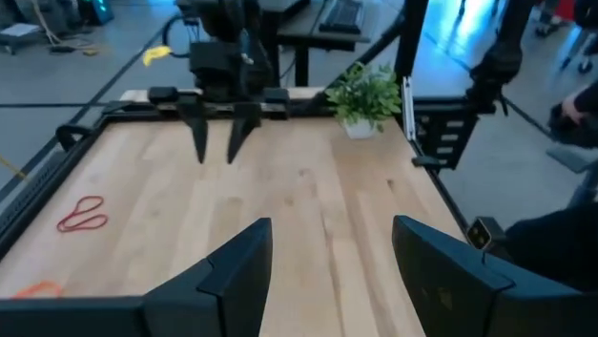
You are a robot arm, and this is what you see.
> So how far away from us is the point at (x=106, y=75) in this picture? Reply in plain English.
From the viewpoint of this photo, the point at (x=106, y=75) is 307.0cm away.
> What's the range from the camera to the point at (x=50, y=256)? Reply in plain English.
From where the picture was taken, the point at (x=50, y=256) is about 46.4cm away.
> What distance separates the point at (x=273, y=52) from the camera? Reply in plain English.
In camera coordinates, the point at (x=273, y=52) has a depth of 118.8cm.
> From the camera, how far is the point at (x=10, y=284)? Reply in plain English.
The depth of the point at (x=10, y=284) is 42.8cm.
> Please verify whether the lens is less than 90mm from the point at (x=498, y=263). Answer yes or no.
yes
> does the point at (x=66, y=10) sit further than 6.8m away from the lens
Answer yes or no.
no
